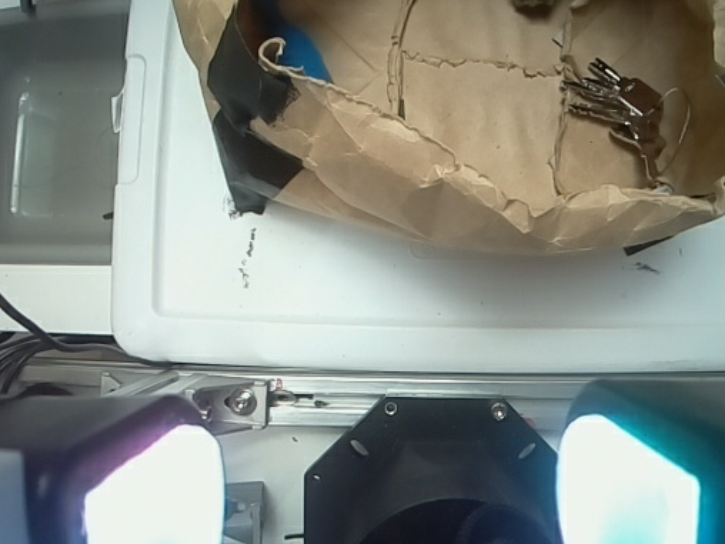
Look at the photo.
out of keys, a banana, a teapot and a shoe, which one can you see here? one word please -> keys
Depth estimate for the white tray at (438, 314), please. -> 27.9 cm
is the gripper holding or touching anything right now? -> no, there's nothing between its fingers.
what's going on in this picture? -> a gripper with two glowing fingertips is above a white plastic surface, with an open brown paper bag holding a bunch of keys nearby.
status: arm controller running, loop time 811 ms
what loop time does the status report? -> the loop time is 811 ms.
